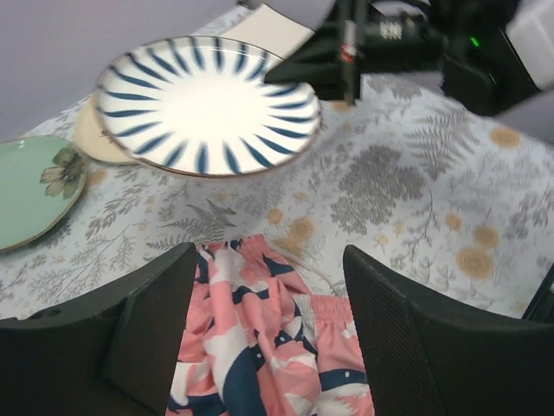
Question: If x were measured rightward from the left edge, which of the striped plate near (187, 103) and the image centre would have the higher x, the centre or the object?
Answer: The centre

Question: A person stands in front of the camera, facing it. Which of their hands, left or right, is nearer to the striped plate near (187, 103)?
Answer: Right

